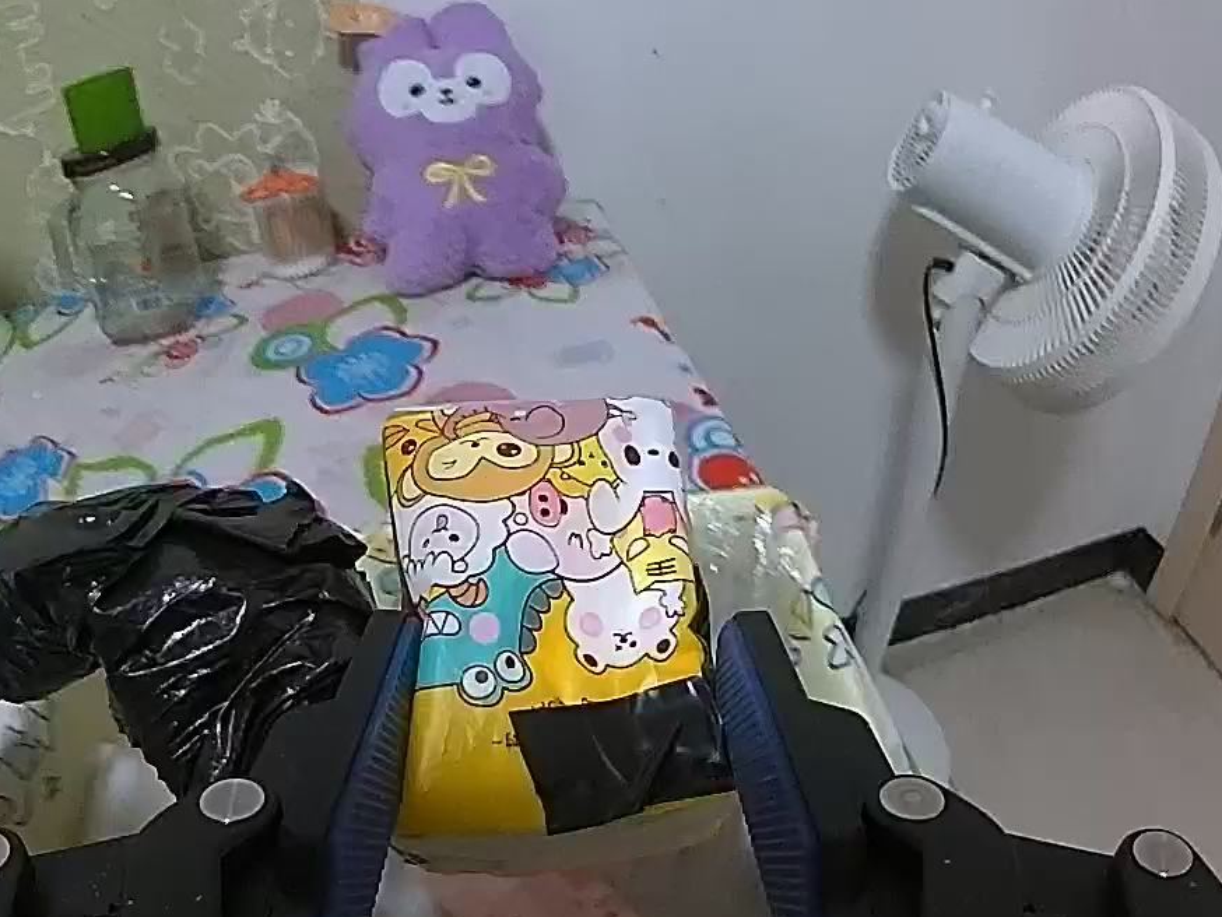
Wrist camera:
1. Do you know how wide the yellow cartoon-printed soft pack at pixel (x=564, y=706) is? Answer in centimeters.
To fit around the yellow cartoon-printed soft pack at pixel (x=564, y=706), the fingers should spread 4.1 cm.
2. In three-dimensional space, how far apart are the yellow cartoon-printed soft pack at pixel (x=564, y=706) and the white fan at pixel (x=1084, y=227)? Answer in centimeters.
The distance separating the yellow cartoon-printed soft pack at pixel (x=564, y=706) and the white fan at pixel (x=1084, y=227) is roughly 63.6 cm.
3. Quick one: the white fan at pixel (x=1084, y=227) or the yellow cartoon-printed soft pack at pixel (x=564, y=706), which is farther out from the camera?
Out of the yellow cartoon-printed soft pack at pixel (x=564, y=706) and the white fan at pixel (x=1084, y=227), the one further from the camera is the white fan.
